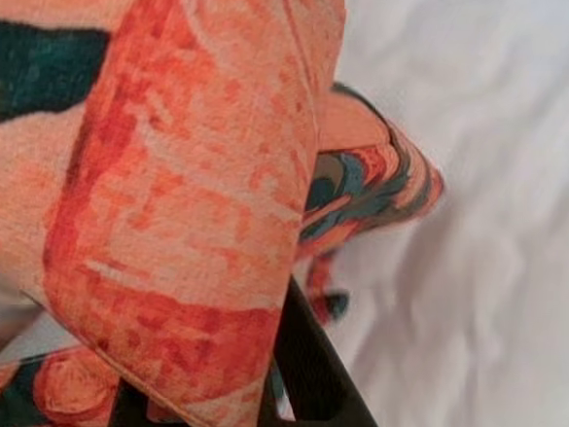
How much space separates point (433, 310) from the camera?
16.11 inches

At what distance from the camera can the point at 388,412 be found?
1.325ft

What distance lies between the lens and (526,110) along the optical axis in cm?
40.7

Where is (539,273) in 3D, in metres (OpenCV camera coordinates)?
(0.147, 0.037, 0.404)

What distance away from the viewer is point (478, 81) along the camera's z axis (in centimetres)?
41.8

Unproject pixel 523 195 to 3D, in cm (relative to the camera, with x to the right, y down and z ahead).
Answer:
(13.9, -1.0, 41.0)

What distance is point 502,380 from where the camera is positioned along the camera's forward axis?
39.8 cm

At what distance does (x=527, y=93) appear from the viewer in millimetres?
405

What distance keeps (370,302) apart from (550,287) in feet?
0.334

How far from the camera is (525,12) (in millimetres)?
405

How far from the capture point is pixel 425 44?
16.77 inches

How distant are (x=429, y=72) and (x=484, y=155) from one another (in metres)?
0.063

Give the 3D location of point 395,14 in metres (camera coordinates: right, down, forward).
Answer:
(0.067, -0.126, 0.428)

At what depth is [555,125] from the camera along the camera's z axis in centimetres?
40.2

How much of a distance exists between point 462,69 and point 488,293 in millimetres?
138

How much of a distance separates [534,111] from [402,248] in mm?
109
